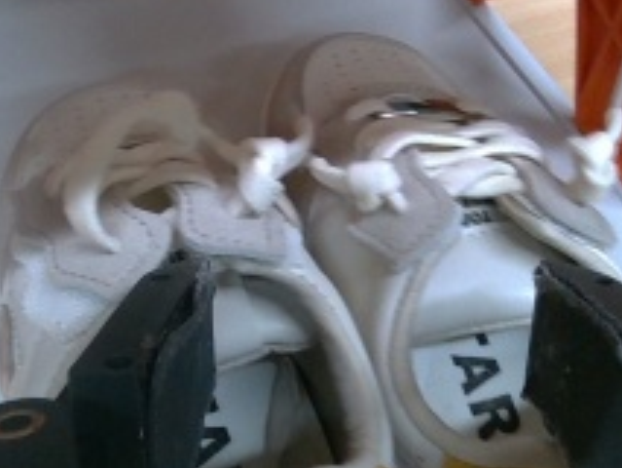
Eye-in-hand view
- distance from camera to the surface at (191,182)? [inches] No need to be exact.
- I'd estimate 5 in.
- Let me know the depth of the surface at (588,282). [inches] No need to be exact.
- The surface at (588,282) sits about 4 in away.
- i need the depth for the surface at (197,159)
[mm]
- 123 mm, roughly.
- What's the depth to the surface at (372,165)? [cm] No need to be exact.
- 13 cm, roughly.
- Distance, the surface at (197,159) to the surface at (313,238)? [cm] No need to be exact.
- About 3 cm, straight-line.
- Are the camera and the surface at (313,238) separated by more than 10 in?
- no
